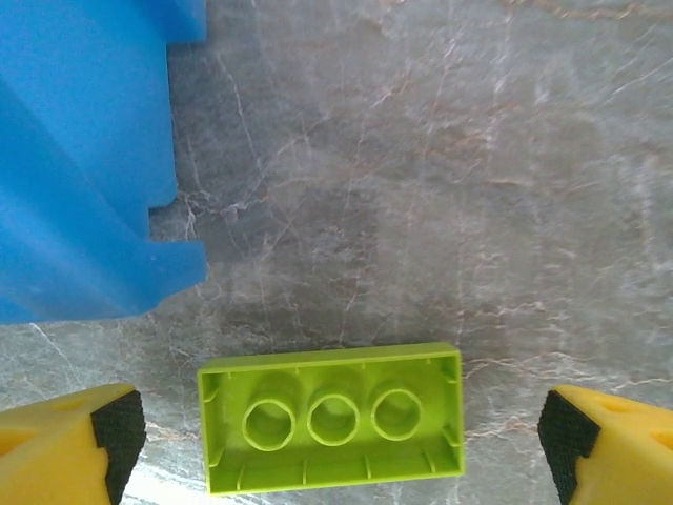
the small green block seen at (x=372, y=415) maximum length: 0.06m
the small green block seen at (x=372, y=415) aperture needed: 0.03m
